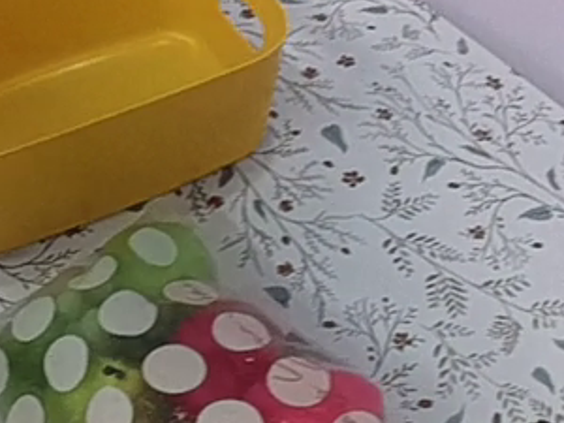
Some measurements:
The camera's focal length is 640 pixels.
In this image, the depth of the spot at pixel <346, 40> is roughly 24.2 inches.
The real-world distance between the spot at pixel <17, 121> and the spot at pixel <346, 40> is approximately 12.7 inches.
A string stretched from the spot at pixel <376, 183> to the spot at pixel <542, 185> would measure 5.8 inches.
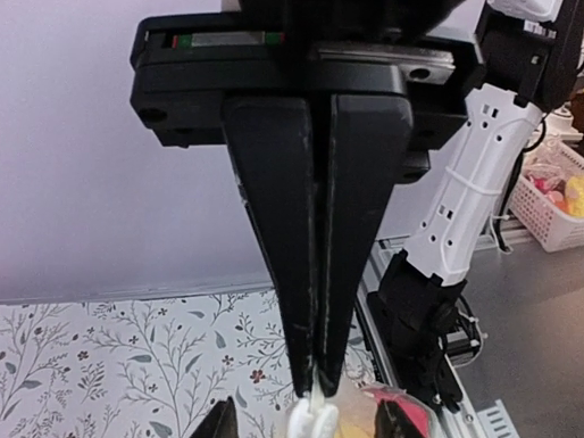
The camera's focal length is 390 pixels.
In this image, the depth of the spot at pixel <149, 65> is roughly 3.4 inches.
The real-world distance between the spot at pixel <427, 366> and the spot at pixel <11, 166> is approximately 24.8 inches.
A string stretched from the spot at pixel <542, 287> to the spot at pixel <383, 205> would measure 23.9 inches.
